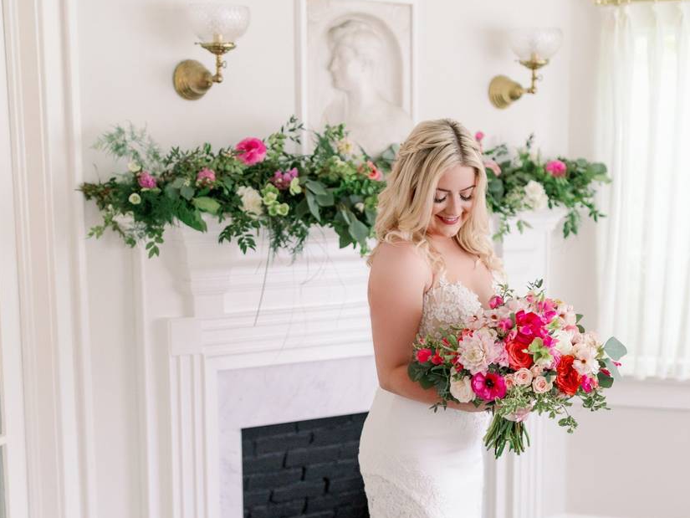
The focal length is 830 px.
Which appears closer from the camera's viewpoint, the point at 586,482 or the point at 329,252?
the point at 329,252

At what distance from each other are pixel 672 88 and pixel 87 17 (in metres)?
2.47

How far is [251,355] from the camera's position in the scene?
3.27m

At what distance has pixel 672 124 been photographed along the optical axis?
3679 millimetres

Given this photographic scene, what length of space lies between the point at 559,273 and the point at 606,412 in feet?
2.32

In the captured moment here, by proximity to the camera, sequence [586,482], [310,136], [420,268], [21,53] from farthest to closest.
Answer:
[586,482], [310,136], [21,53], [420,268]

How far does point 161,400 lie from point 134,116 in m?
1.07

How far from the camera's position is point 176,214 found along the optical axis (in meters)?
2.85

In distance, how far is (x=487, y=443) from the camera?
2.35 metres

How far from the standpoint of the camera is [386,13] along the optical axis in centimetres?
340

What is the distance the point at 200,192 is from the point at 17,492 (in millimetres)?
1238

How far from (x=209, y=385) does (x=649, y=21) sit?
2.46 m

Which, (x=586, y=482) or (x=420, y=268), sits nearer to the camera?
(x=420, y=268)

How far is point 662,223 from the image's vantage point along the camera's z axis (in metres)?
3.73

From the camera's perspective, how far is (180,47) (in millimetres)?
3034

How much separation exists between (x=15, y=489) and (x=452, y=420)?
158cm

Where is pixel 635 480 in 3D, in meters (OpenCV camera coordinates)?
(1.40, 1.07, 3.98)

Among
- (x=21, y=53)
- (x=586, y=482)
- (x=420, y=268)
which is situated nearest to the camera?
(x=420, y=268)

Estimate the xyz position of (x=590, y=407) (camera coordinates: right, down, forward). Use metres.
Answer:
(0.70, 0.42, 2.35)

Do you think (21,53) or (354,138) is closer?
(21,53)

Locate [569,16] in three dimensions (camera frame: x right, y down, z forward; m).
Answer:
(1.03, -1.11, 3.79)

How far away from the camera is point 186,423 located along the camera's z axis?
10.4ft

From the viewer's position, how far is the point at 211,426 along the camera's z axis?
3.23 meters
